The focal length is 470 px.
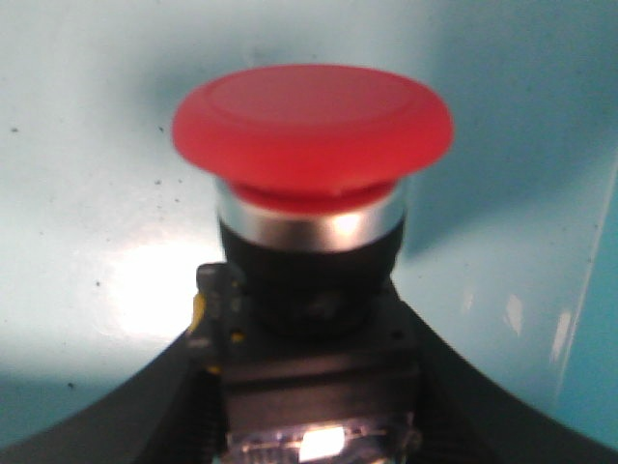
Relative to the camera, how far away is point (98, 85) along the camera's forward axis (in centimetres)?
13.3

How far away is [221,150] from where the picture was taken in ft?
0.242

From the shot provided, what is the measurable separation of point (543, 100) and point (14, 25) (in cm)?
14.9

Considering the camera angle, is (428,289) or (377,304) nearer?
(377,304)

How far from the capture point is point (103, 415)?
0.068 meters

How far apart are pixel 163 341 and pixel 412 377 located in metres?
0.102

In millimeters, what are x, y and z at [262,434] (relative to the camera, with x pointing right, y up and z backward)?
(-9, -39, -86)

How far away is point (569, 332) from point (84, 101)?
0.169 m

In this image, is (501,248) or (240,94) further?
(501,248)

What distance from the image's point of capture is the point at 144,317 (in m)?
0.156

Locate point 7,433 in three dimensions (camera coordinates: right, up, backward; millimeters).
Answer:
(-108, -75, -169)

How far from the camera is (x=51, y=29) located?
5.02 inches

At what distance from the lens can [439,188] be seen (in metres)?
0.147

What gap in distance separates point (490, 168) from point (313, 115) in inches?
3.42

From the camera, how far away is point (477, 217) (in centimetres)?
15.0

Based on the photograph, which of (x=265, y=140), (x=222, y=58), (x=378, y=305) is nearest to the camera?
(x=265, y=140)

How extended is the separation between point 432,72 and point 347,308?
3.31 inches

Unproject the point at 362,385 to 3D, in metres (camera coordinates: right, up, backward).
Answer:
(0.009, -0.029, -0.085)

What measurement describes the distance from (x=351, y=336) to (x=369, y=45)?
85mm

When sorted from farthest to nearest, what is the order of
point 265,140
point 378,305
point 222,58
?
1. point 222,58
2. point 378,305
3. point 265,140

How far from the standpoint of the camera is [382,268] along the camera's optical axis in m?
0.081

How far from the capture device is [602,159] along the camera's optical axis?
0.145 metres

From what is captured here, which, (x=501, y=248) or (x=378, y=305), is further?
(x=501, y=248)
